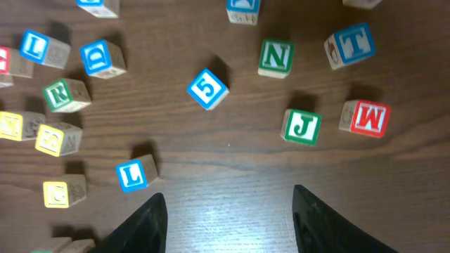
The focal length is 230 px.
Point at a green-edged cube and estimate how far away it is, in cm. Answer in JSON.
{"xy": [277, 50], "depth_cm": 21.4}
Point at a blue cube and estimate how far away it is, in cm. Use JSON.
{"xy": [240, 13], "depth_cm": 21.9}
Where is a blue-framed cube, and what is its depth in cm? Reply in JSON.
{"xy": [208, 91], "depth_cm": 22.5}
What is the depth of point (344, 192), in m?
0.244
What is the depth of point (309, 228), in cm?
7.7
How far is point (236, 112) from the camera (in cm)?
25.4
